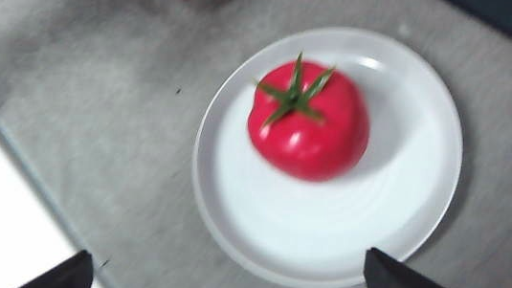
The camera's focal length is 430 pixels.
The fingertips would come level with the tomato located at 309,124 after a forward move of 15 cm.
Horizontally, the tomato located at 309,124 is offset from the gripper to the right.
